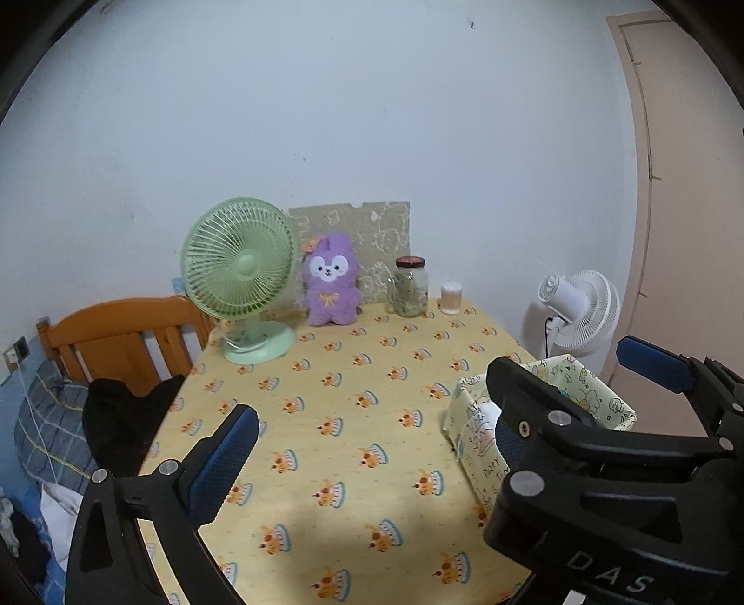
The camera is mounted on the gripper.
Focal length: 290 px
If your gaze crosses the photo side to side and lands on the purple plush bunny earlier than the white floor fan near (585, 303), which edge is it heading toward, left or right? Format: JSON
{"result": "right"}
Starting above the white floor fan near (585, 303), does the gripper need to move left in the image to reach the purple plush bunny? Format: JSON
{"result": "yes"}
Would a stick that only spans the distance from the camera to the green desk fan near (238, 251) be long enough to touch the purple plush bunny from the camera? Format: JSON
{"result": "no"}
